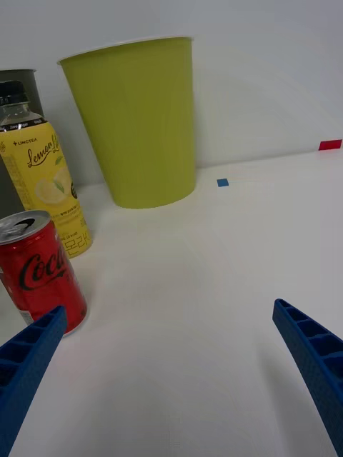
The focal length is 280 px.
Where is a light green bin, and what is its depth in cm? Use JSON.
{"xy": [136, 121], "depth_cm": 39.0}
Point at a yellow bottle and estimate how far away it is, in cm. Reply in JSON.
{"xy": [43, 181], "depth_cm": 31.0}
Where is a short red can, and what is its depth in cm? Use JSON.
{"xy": [42, 273], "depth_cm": 21.3}
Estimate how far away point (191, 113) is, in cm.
44.3
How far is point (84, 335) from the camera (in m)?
0.245
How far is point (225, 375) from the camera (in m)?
0.194
